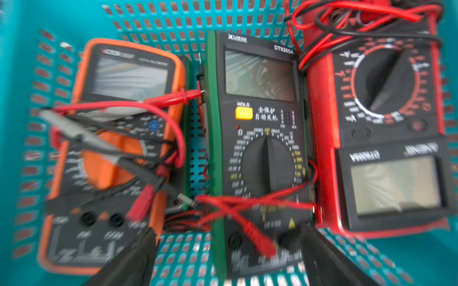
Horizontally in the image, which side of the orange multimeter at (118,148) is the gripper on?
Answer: right
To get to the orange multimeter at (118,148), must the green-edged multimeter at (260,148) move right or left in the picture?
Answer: left
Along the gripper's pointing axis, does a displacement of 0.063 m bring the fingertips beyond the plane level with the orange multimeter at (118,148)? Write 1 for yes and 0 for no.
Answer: 1
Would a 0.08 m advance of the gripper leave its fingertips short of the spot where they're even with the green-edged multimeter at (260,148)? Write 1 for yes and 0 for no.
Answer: 0
